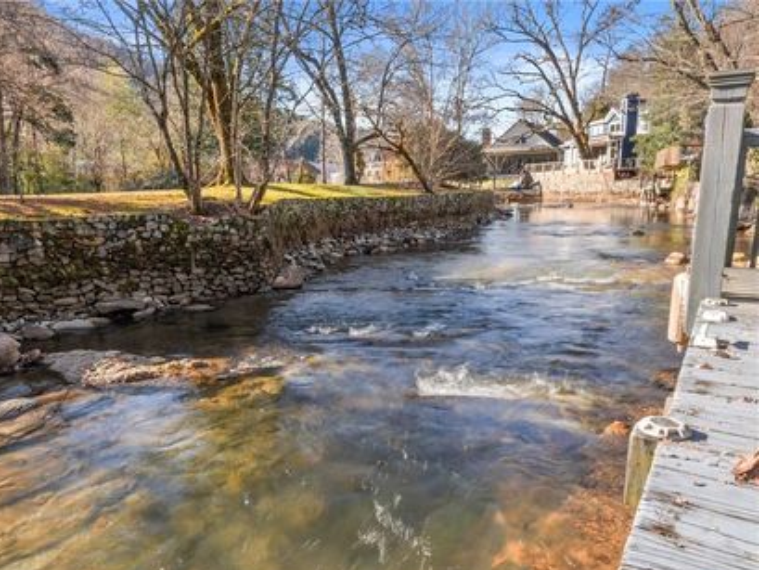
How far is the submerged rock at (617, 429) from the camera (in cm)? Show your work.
Edge pixels: (603, 427), (630, 430)
Real size ≈ 21.9 cm
Apparent size = √((630 − 603)² + (430 − 427)²) = 27 px
Focal length ≈ 560 px
Depth = focal length × real size / apparent size = 560 × 21.9 / 27 = 454.2 cm
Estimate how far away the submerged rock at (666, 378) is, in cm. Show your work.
Edge pixels: (652, 378), (677, 378)
Real size ≈ 25.4 cm
Apparent size = 677 − 652 = 25 px
Depth = focal length × real size / apparent size = 560 × 25.4 / 25 = 569.0 cm
